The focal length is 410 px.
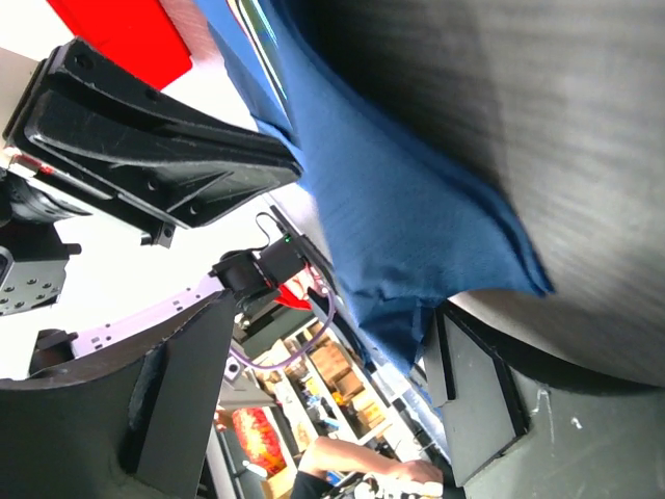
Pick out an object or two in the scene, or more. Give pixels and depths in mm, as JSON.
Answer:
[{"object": "napkin", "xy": [416, 208], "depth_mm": 104}]

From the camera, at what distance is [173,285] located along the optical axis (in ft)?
3.11

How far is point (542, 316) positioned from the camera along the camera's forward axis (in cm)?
10.2

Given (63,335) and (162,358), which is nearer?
(162,358)

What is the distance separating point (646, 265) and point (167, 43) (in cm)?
42.9

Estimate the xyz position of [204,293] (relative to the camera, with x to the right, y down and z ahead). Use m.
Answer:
(-0.181, 0.062, 0.567)

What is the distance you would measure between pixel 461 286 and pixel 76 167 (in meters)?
0.19

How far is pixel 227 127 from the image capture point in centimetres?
21.1

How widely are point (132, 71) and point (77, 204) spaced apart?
223 mm

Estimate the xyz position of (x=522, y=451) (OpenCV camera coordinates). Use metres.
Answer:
(0.033, 0.036, 0.071)

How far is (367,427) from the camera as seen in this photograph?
372.4 cm

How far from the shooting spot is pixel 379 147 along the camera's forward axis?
0.10 metres

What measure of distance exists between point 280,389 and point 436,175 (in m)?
4.36

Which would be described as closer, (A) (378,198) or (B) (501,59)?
(B) (501,59)

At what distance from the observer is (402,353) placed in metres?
0.14

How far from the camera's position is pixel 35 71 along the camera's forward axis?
196 millimetres

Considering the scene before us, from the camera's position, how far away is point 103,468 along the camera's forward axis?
0.07 meters

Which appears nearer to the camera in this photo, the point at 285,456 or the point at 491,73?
the point at 491,73
